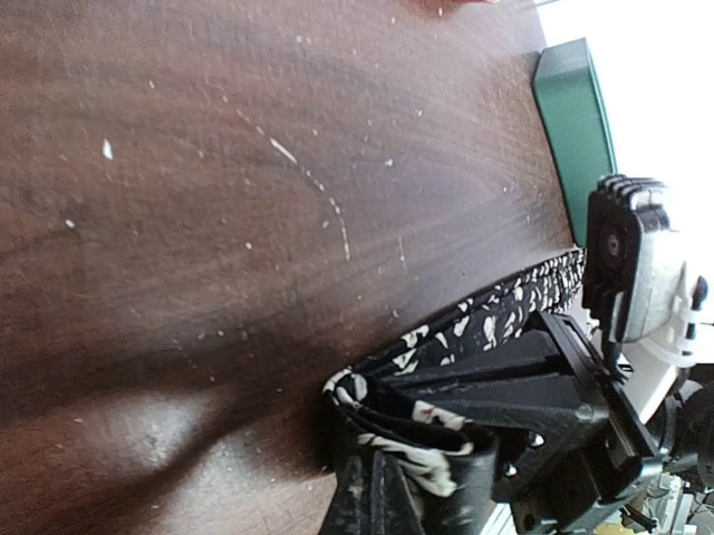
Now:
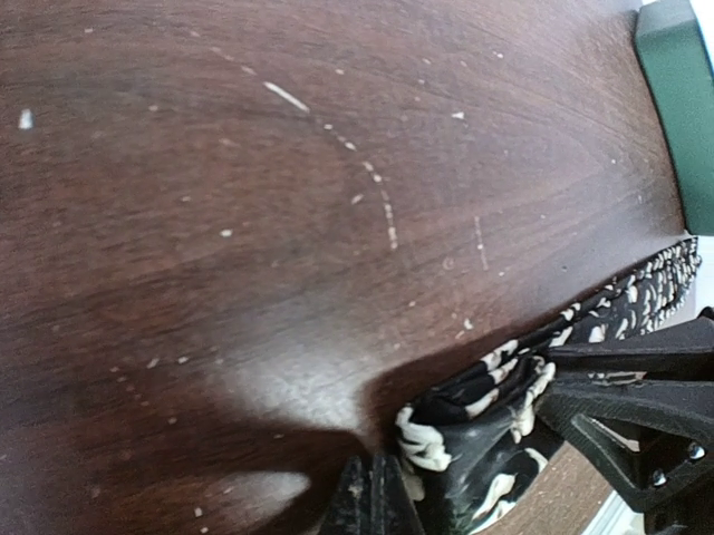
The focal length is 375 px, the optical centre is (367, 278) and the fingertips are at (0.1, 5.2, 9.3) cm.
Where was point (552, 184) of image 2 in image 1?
[454, 210]
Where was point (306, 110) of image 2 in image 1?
[295, 162]
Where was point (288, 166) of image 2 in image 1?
[285, 201]
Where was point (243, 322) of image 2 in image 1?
[259, 307]
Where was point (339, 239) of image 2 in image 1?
[315, 251]
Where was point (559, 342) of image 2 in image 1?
[460, 328]
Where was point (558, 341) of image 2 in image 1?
[459, 327]
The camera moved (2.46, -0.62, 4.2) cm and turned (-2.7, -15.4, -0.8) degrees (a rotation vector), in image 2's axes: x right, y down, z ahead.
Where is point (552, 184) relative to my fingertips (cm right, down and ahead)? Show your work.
Same point in image 1: (454, 210)
Lens distortion: too large to triangulate
Estimated depth ≈ 15.2 cm
Right of the camera ≈ 8.4 cm
Down from the camera ≈ -4.2 cm
From the fingertips = (right, down, depth) − fingertips = (8.4, -4.2, 15.2) − (0.1, 5.2, 9.3) = (8.3, -9.4, 5.9) cm
Would closing now pinch that exact spot? no
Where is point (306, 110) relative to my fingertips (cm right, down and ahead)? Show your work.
Same point in image 1: (295, 162)
Lens distortion: large, but it mostly cancels out here
Without the rotation = (295, 162) rotated by (2.7, 15.4, 0.8) degrees = (398, 144)
Shift in x = 398 − 306 = 92 px
Pixels from centre = 398 − 367 = 31 px
Depth = (focal length × move right − pixels from centre × move ahead) ÷ shift = (375 × 2.46 − 31 × 4.2) ÷ 92 = (922.5 − 130.2) ÷ 92 = 792.3 ÷ 92 = 8.6 cm
Right of the camera ≈ -1.5 cm
Down from the camera ≈ -4.2 cm
From the fingertips = (right, down, depth) − fingertips = (-1.5, -4.2, 8.6) − (0.1, 5.2, 9.3) = (-1.6, -9.4, -0.7) cm
Would closing now pinch that exact spot? no
